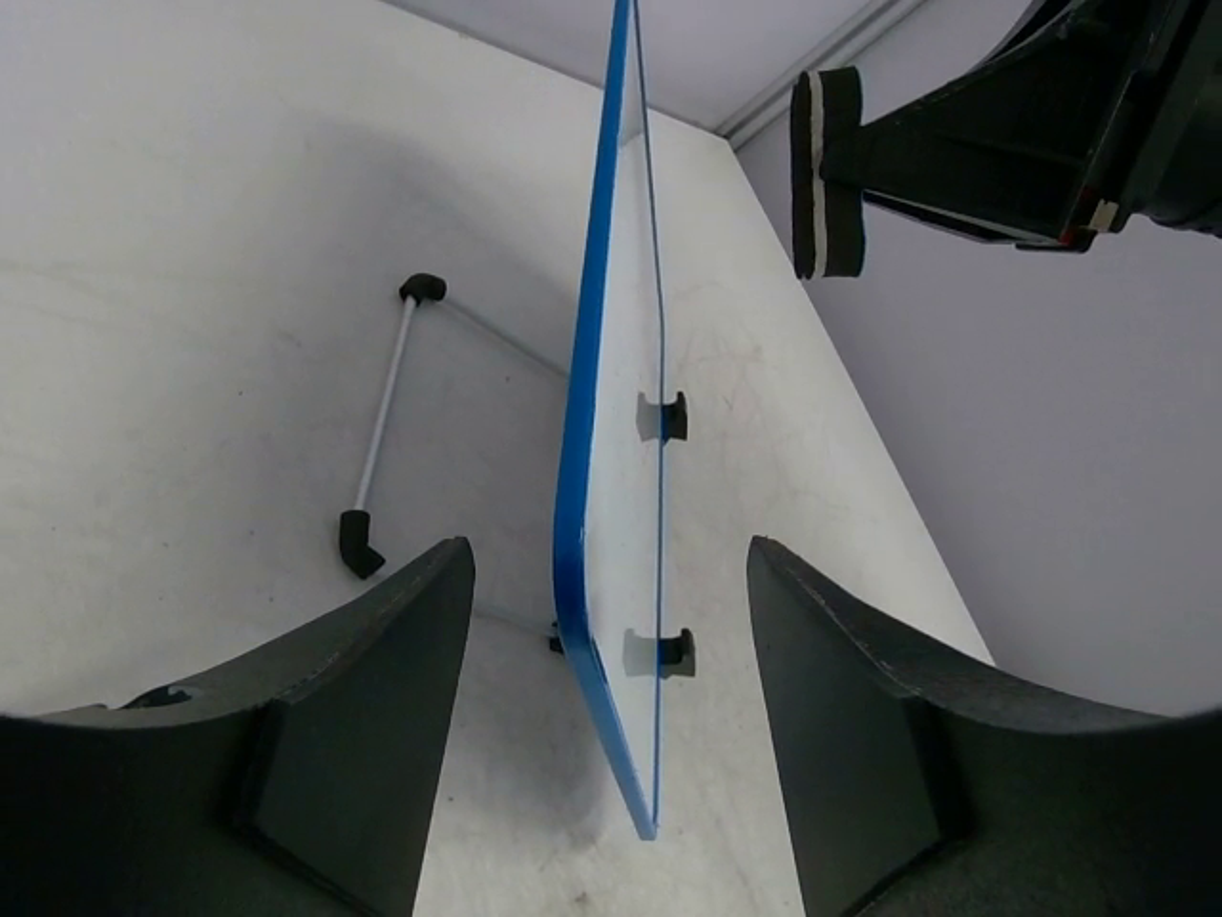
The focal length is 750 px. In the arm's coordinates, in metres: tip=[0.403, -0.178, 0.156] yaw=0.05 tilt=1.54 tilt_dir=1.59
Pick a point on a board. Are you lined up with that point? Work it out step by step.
Board: at (579, 383)
Going straight down, the gripper lands at: (593, 563)
Error right in the image ≈ -0.017 m
Error up in the image ≈ 0.030 m
Image right, in the arm's axes = (cos(yaw), sin(yaw)) = (cos(0.05), sin(0.05)) = (0.999, 0.050)
Image up, in the arm's axes = (-sin(yaw), cos(yaw)) = (-0.050, 0.999)
Move = error right · image right + error up · image up = -0.017 · (0.999, 0.050) + 0.030 · (-0.050, 0.999) = (-0.018, 0.029) m
Goal = tip + move = (0.403, -0.178) + (-0.018, 0.029) = (0.385, -0.149) m
Distance to move = √((-0.018)² + 0.029²) = 0.034 m
Lined up (within 0.02 m)? 0.034 ≥ 0.02, so no
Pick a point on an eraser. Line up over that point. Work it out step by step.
Eraser: at (825, 172)
Going straight down, the gripper lands at: (593, 563)
Error right in the image ≈ 0.066 m
Error up in the image ≈ 0.164 m
Image right, in the arm's axes = (cos(yaw), sin(yaw)) = (cos(0.05), sin(0.05)) = (0.999, 0.050)
Image up, in the arm's axes = (-sin(yaw), cos(yaw)) = (-0.050, 0.999)
Move = error right · image right + error up · image up = 0.066 · (0.999, 0.050) + 0.164 · (-0.050, 0.999) = (0.058, 0.167) m
Goal = tip + move = (0.403, -0.178) + (0.058, 0.167) = (0.461, -0.011) m
Distance to move = √(0.058² + 0.167²) = 0.177 m
Already lined up (within 0.02 m)? 0.177 ≥ 0.02, so no
